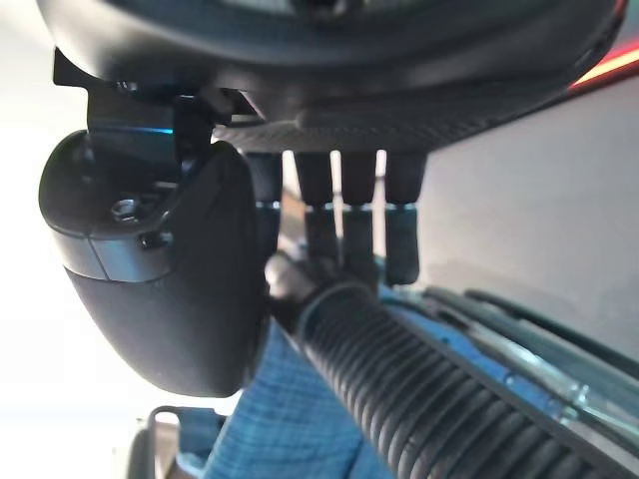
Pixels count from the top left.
Please report the distance between the lens and the spot at pixel column 224, row 176. Use a full sentence.
The image puts the spot at pixel column 224, row 176 at a depth of 6.2 centimetres.
Camera-to-spot at pixel column 214, row 265 range? Use a full sentence.
The image puts the spot at pixel column 214, row 265 at a depth of 6.2 centimetres.
Could you work out the distance between the spot at pixel column 324, row 86 and the spot at pixel column 511, row 63? Use a full sentence.
Measured in 3D, the distance from the spot at pixel column 324, row 86 to the spot at pixel column 511, row 63 is 3.2 centimetres.
distance the spot at pixel column 349, row 406 and the spot at pixel column 224, row 176
Use a full sentence.
From the spot at pixel column 349, row 406 to the spot at pixel column 224, row 176 it is 5.3 centimetres.
Could you estimate how far the spot at pixel column 324, row 86 is from the camera? Use a full sentence.
The estimated depth of the spot at pixel column 324, row 86 from the camera is 4.8 centimetres.
Compute the depth of the spot at pixel column 511, row 63 in camera coordinates. Use a full sentence.
In this image, the depth of the spot at pixel column 511, row 63 is roughly 5.0 centimetres.
Please tell me the depth of the spot at pixel column 212, row 115 as seen from the camera. Use a full sentence.
The depth of the spot at pixel column 212, row 115 is 5.7 centimetres.
Roughly how far is the spot at pixel column 212, row 115 from the spot at pixel column 214, row 265 in the actual scene? Use a full sentence.
The actual distance between the spot at pixel column 212, row 115 and the spot at pixel column 214, row 265 is close to 2.9 centimetres.
